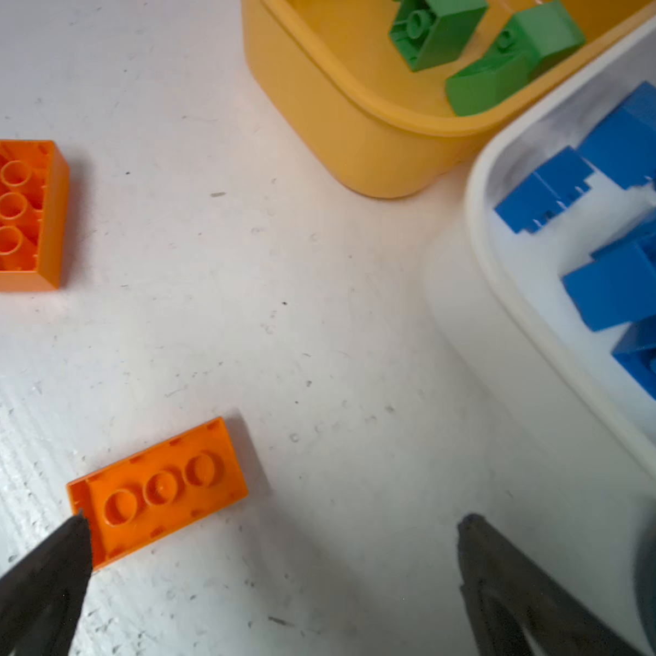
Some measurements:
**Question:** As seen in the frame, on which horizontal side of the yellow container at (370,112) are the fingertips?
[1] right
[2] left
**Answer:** [2] left

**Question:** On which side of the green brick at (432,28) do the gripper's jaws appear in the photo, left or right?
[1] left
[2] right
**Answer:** [1] left

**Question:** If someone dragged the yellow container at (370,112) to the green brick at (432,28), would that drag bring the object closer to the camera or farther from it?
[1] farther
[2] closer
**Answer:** [1] farther

